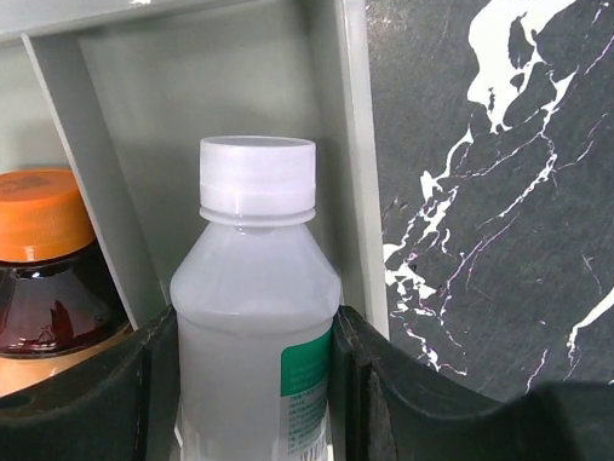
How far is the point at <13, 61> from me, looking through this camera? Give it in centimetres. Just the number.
12.9
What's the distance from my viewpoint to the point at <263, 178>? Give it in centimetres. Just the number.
10.6
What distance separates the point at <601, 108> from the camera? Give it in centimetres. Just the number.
16.4
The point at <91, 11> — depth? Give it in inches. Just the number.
3.8
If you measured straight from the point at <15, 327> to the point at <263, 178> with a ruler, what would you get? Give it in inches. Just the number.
2.9
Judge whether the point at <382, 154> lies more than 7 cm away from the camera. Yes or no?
yes
